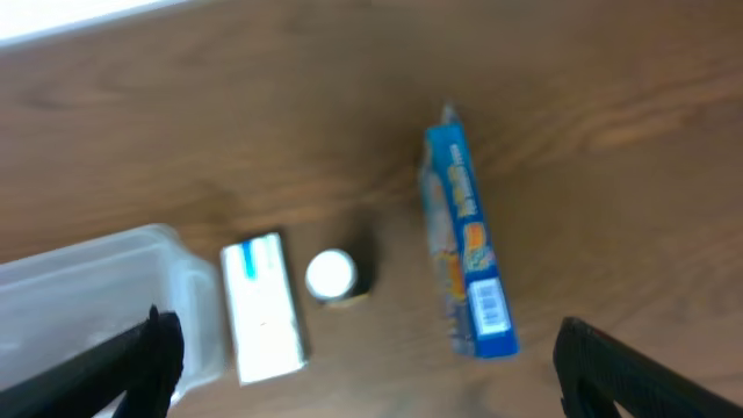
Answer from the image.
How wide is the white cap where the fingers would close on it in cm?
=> The white cap: about 3.3 centimeters.
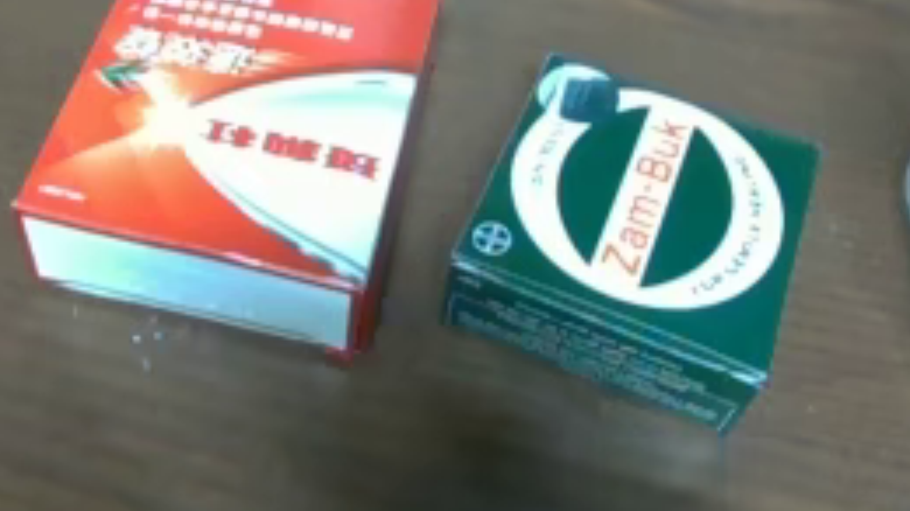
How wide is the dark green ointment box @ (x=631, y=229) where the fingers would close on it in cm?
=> The dark green ointment box @ (x=631, y=229): about 6.1 centimeters.
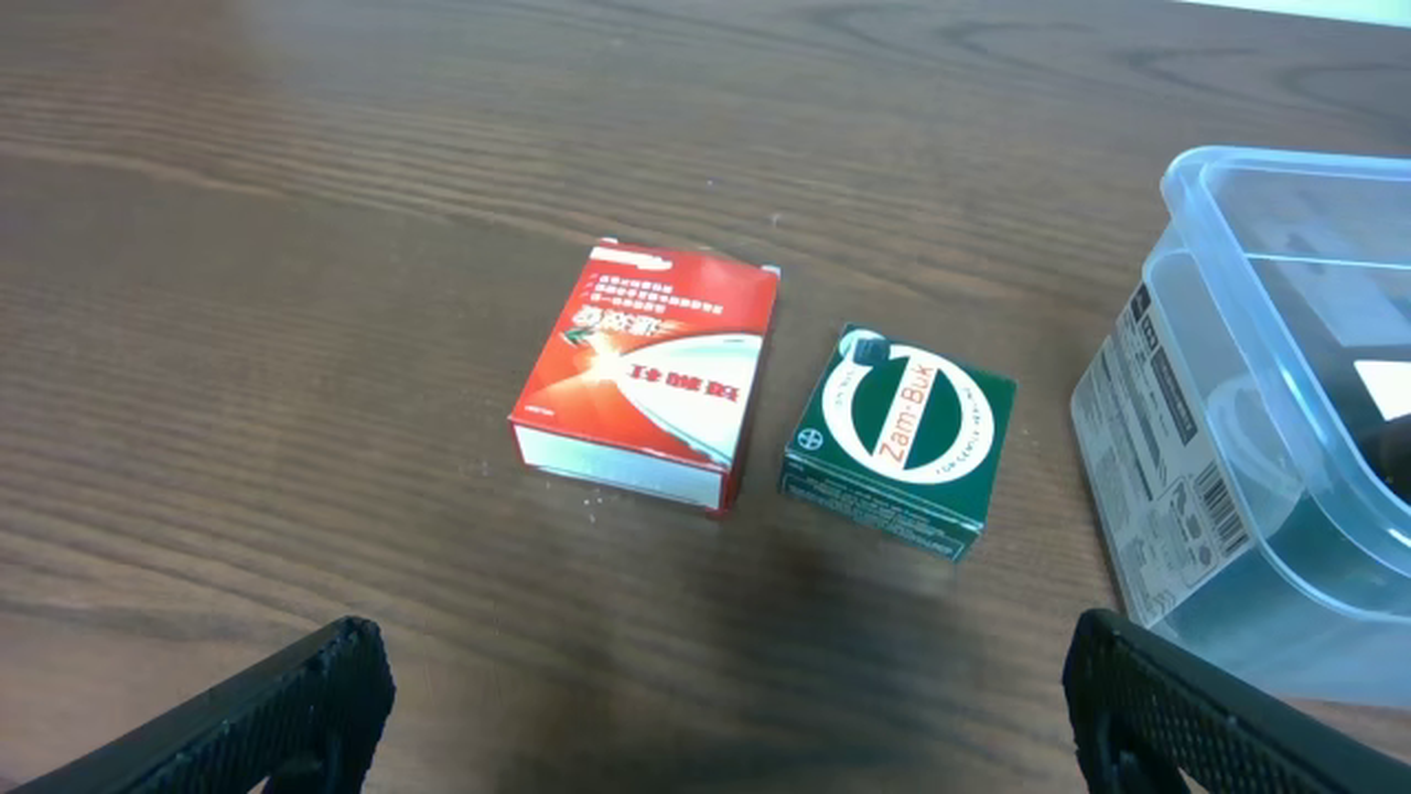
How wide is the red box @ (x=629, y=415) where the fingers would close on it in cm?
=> The red box @ (x=629, y=415): about 6.9 centimeters.
